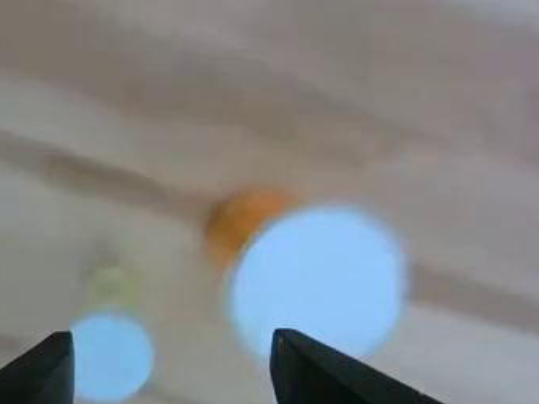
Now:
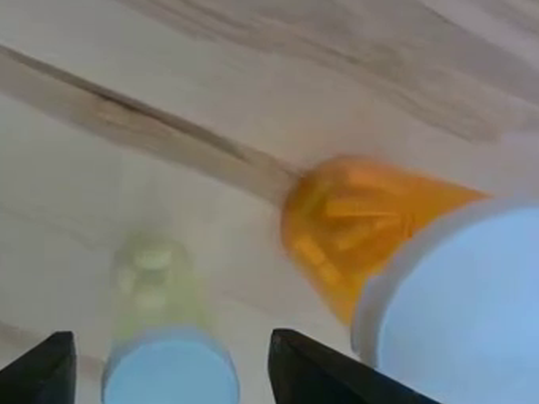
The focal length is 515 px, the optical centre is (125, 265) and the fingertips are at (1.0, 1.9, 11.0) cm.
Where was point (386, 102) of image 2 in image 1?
[275, 146]
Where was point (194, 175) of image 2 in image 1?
[134, 209]
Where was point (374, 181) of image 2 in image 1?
[264, 205]
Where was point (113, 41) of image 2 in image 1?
[70, 120]
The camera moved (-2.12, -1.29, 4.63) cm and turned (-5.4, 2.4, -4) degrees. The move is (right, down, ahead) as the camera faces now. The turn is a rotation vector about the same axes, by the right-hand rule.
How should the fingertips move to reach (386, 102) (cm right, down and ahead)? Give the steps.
Same point in image 1: (275, 146)
Lens distortion: small
Without the rotation = (275, 146) rotated by (5.4, -2.4, 4) degrees = (265, 106)
Shift in x = 265 − 386 = -121 px
Pixels from centre = 265 − 125 = 140 px
Depth = (focal length × move right − pixels from centre × move ahead) ÷ shift = (515 × (-2.12) − 140 × 4.63) ÷ (-121) = (-1091.8 − 648.2) ÷ (-121) = -1740 ÷ (-121) = 14.4 cm
Right of the camera = (x − centre x) × depth ÷ focal length = (386 − 125) × 14.4 ÷ 515 = 7.3 cm
Down from the camera = (y − centre y) × depth ÷ focal length = (102 − 265) × 14.4 ÷ 515 = -4.6 cm
From the fingertips = (right, down, depth) − fingertips = (7.3, -4.6, 14.4) − (1.0, 1.9, 11.0) = (6.3, -6.5, 3.4) cm
Would closing now pinch that exact spot? no
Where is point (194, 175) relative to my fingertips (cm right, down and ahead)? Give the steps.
Same point in image 1: (134, 209)
Lens distortion: small
Without the rotation = (134, 209) rotated by (5.4, -2.4, 4) degrees = (118, 159)
Shift in x = 118 − 194 = -76 px
Pixels from centre = 118 − 125 = -7 px
Depth = (focal length × move right − pixels from centre × move ahead) ÷ shift = (515 × (-2.12) − (-7) × 4.63) ÷ (-76) = (-1091.8 − (-32.41)) ÷ (-76) = -1059.39 ÷ (-76) = 13.9 cm
Right of the camera = (x − centre x) × depth ÷ focal length = (194 − 125) × 13.9 ÷ 515 = 1.9 cm
Down from the camera = (y − centre y) × depth ÷ focal length = (175 − 265) × 13.9 ÷ 515 = -2.4 cm
From the fingertips = (right, down, depth) − fingertips = (1.9, -2.4, 13.9) − (1.0, 1.9, 11.0) = (0.9, -4.3, 2.9) cm
Would closing now pinch that exact spot? no
